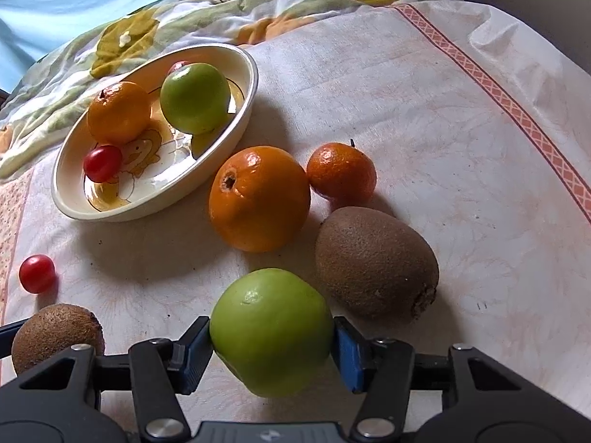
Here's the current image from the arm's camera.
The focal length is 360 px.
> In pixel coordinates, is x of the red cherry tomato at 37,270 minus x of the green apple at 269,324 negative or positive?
negative
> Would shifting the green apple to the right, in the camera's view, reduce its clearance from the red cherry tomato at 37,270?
no
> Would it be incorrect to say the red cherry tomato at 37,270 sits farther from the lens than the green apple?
no
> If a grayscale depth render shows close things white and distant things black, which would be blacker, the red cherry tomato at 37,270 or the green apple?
the red cherry tomato
